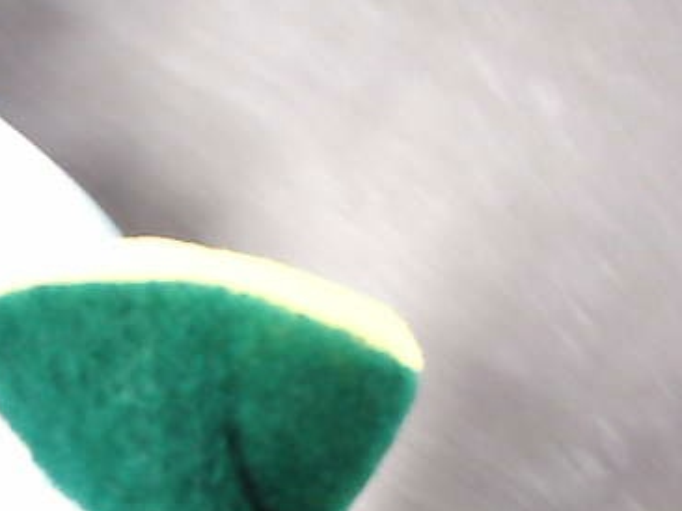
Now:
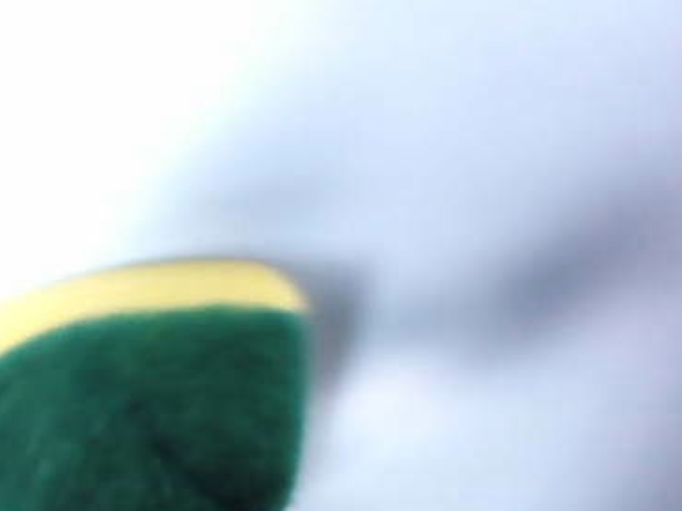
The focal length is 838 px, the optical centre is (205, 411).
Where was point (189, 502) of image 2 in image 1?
moved
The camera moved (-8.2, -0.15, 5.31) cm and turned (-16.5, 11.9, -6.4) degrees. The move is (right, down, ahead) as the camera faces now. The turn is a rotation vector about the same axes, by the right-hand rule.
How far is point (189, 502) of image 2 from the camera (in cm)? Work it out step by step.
In image 1: it moved, so can't triangulate
Estimated depth ≈ 13.1 cm
